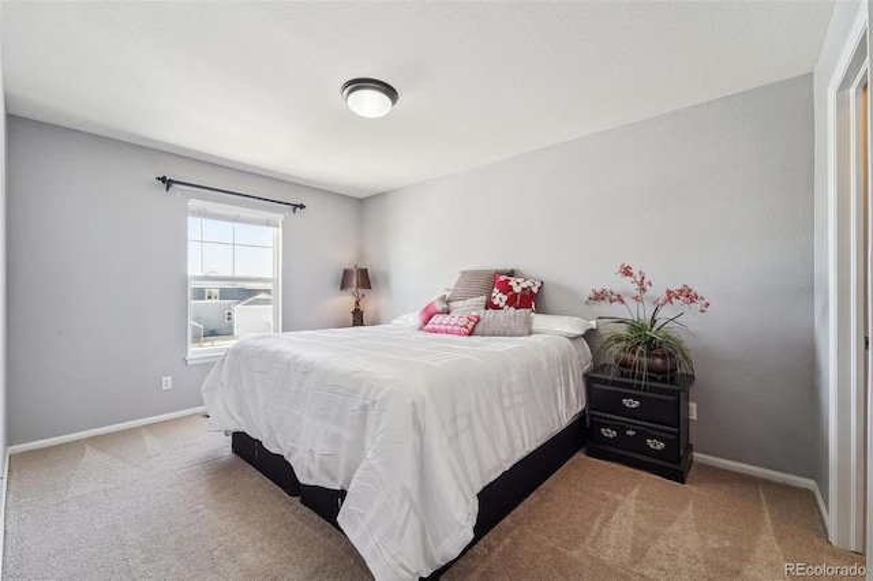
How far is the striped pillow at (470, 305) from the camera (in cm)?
313.5
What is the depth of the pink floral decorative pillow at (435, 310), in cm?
324.0
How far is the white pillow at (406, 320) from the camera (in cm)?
341.2
